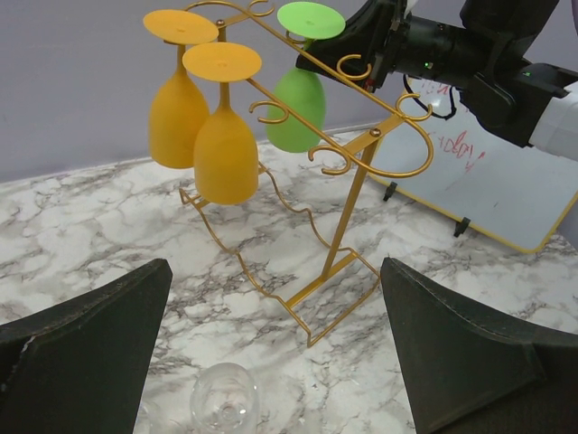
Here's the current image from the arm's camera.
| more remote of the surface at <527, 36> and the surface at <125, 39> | surface at <125, 39> |
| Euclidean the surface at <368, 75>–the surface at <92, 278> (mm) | 495 |
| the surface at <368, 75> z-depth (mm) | 388 |
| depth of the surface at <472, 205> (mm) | 659 |
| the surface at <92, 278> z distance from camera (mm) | 548 |
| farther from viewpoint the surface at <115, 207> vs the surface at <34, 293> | surface at <115, 207> |
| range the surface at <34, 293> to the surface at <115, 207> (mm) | 185 |
